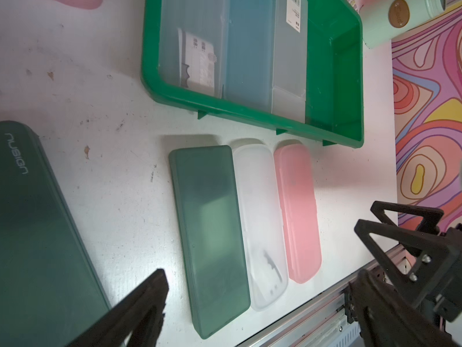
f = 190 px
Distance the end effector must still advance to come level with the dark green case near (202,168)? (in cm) 13.0
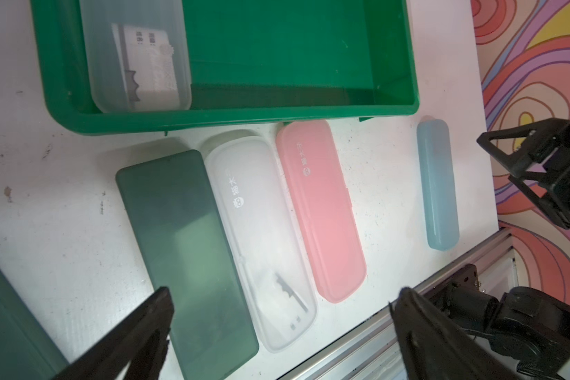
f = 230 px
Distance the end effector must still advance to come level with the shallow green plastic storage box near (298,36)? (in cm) 26.9
